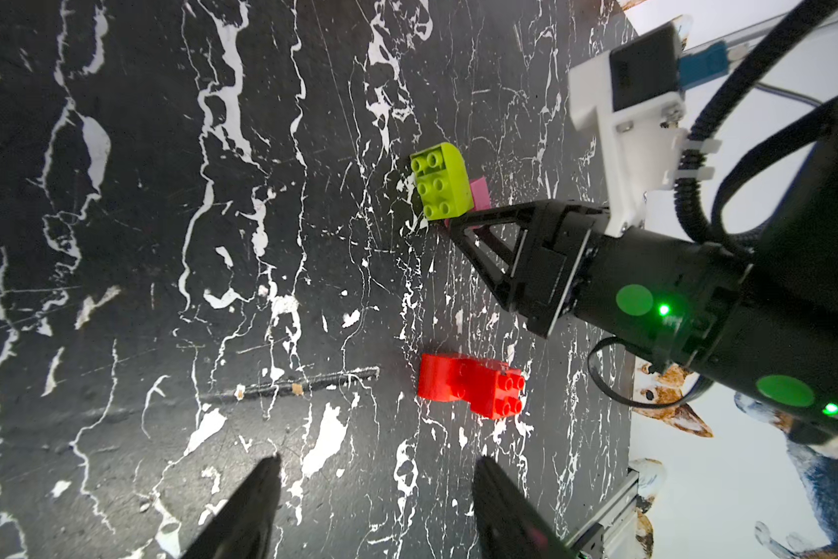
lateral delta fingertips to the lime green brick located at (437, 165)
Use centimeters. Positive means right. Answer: 4.1
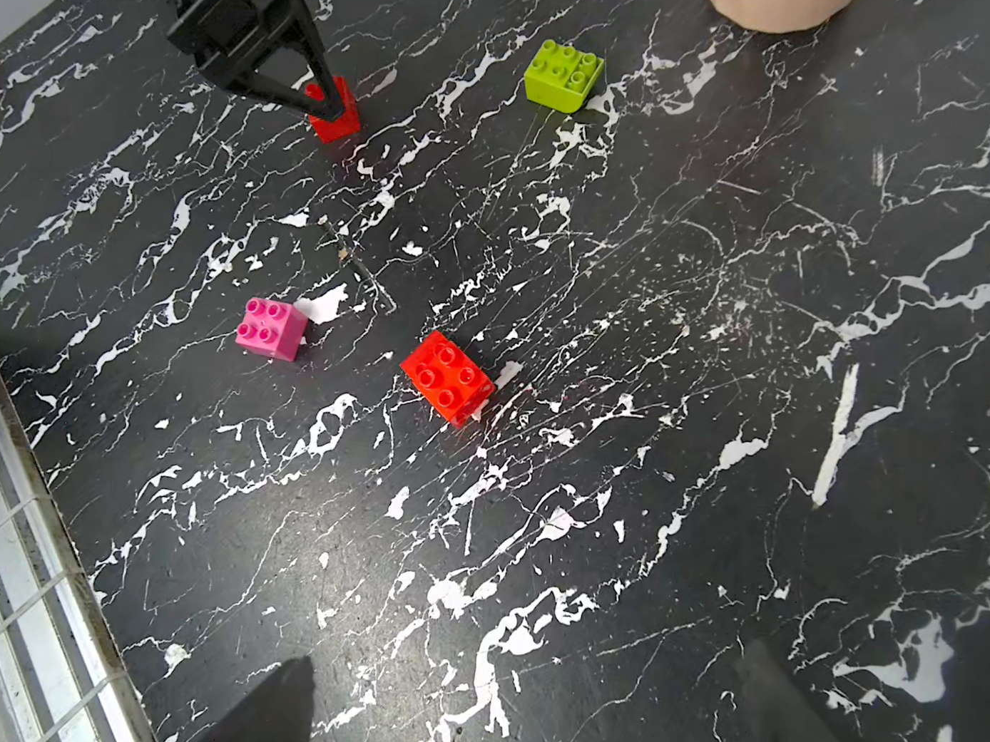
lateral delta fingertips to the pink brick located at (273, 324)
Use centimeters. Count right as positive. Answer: -17.4
